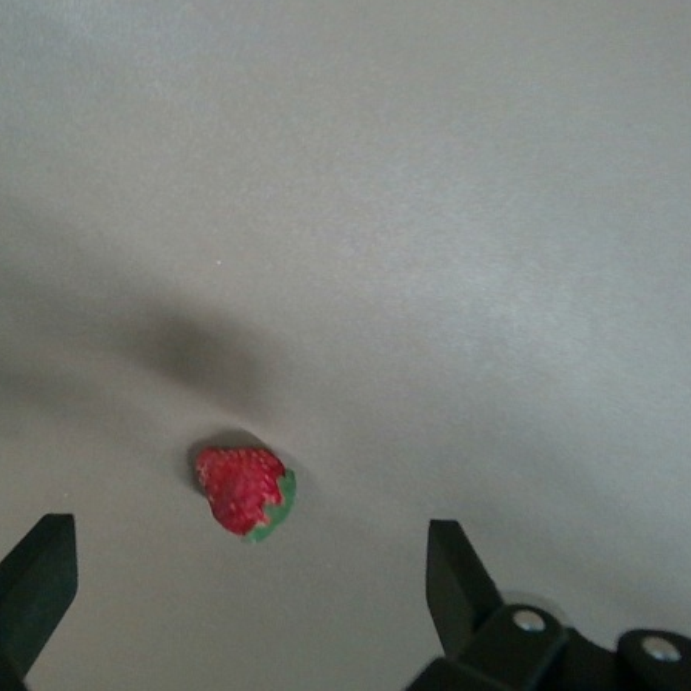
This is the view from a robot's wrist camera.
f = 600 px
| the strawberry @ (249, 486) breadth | 3.2 cm |
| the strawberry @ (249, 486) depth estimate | 20.6 cm |
